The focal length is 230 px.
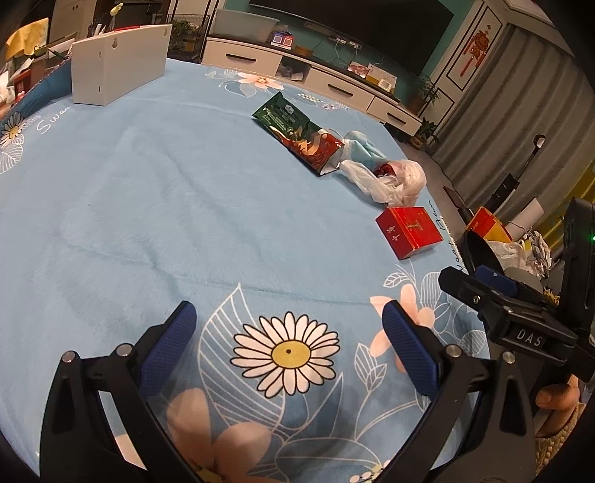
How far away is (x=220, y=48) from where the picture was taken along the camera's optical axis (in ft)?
3.922

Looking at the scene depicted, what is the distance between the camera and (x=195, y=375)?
0.107m

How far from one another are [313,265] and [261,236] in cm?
4.7

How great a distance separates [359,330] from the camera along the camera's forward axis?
0.161m

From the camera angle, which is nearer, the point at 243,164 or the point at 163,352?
the point at 163,352

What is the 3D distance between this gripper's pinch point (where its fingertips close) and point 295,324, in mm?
30

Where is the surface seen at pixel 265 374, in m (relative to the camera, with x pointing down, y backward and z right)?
(0.083, -0.122, -0.014)

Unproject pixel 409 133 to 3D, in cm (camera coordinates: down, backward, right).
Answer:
(-104.2, -186.3, 120.7)

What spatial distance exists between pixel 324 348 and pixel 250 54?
1862 mm

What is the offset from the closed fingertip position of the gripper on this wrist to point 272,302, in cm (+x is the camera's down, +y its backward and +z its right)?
(0.9, -2.2, -1.0)

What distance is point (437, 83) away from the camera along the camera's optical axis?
5.219 feet

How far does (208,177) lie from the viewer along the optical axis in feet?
0.658

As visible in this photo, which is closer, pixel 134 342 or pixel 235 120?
pixel 134 342

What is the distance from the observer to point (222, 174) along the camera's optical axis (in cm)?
20.8

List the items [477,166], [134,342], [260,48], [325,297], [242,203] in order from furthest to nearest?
[477,166]
[260,48]
[242,203]
[325,297]
[134,342]

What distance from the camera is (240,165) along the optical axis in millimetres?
226

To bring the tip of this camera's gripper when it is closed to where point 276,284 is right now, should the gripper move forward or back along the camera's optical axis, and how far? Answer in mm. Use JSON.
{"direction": "forward", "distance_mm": 32}

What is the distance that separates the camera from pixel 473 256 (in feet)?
1.264

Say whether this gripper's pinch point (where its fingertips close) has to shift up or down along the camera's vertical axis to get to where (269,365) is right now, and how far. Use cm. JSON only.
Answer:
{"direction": "down", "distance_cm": 4.4}

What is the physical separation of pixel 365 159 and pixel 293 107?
4.65 inches

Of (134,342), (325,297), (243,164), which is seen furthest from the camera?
(243,164)

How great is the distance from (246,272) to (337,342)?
83 mm

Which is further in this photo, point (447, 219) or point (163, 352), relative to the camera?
point (447, 219)

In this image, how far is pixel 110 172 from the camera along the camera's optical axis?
16.2 centimetres

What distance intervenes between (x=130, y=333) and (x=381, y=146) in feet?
1.622

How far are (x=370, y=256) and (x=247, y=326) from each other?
0.450 feet

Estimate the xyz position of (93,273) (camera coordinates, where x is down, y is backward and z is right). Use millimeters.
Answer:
(24, -113, -133)
